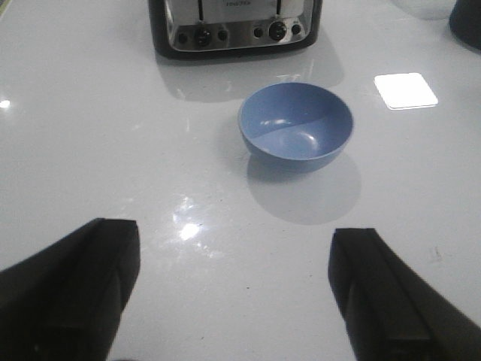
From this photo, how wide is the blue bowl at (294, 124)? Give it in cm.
13.0
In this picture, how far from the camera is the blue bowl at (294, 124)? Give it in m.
0.488
